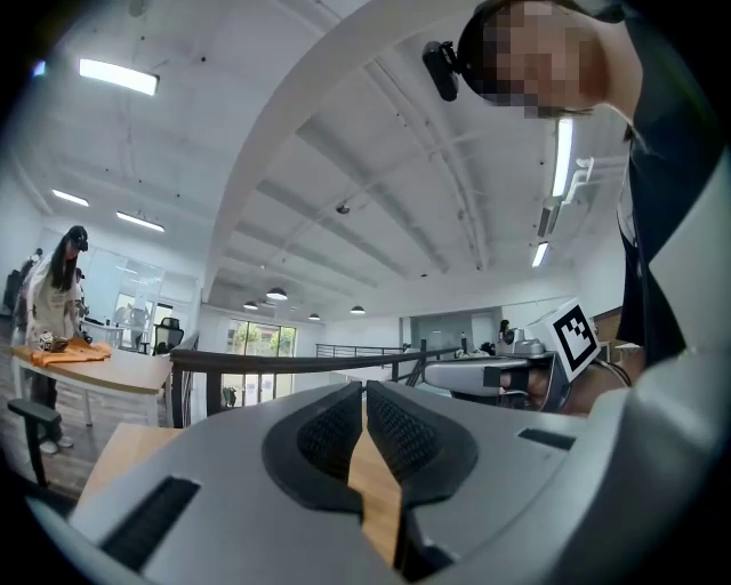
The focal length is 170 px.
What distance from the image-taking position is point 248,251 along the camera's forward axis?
4.79 m

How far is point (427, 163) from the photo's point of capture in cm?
209.1

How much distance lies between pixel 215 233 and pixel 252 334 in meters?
6.70

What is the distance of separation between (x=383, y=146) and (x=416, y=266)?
4.56m

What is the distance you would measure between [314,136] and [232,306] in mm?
7274

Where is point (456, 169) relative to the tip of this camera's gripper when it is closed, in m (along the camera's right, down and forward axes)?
(1.355, -1.926, 1.973)

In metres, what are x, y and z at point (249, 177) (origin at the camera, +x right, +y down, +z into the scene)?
(-0.871, -0.874, 1.001)

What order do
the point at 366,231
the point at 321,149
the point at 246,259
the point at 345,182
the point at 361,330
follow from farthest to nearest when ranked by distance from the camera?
the point at 361,330 > the point at 246,259 > the point at 366,231 > the point at 345,182 > the point at 321,149

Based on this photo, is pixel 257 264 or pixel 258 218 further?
pixel 257 264

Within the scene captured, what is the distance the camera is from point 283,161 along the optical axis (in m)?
2.35

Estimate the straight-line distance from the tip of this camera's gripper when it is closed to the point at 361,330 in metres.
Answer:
7.54

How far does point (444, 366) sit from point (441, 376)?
0.43 inches

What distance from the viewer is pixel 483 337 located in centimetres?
539.5

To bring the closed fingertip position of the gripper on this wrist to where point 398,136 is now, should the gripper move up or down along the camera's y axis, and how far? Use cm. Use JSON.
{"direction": "up", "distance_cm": 228.1}

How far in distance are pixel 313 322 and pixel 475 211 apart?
7.75m

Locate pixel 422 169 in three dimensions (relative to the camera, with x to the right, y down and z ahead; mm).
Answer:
(929, -2052, 2404)

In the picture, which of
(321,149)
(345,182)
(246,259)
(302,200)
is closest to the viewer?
(321,149)

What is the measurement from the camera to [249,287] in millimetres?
6894

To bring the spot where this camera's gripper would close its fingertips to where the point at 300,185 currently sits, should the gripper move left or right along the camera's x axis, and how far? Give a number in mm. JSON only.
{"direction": "left", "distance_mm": 1263}

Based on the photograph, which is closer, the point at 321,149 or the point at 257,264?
the point at 321,149

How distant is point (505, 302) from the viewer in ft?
15.13

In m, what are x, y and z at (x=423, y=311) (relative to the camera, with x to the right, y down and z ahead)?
(2.177, 0.666, 6.311)

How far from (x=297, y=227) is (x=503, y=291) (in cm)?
644.2

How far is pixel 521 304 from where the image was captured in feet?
13.97

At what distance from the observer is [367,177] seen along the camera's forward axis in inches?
105.86

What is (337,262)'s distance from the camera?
235.26 inches

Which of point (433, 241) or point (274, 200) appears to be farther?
point (433, 241)
